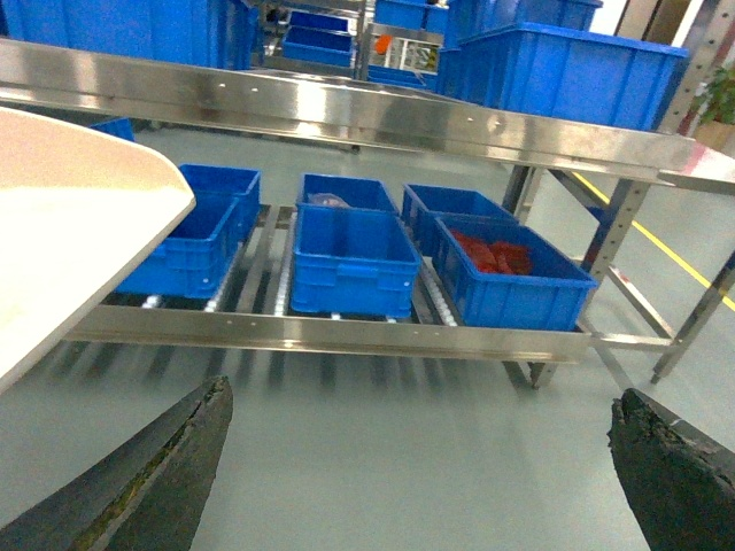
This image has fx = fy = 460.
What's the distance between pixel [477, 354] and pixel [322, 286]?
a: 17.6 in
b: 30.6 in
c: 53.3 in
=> a
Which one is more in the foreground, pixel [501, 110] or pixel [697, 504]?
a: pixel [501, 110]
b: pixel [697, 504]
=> b
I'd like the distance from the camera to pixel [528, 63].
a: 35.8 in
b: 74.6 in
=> a
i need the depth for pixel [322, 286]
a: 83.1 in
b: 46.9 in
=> b
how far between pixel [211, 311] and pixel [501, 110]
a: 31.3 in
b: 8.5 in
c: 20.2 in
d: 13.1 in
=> a
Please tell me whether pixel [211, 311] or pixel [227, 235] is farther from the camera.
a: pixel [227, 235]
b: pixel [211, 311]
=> a
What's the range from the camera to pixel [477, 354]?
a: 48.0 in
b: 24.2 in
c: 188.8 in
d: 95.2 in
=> a
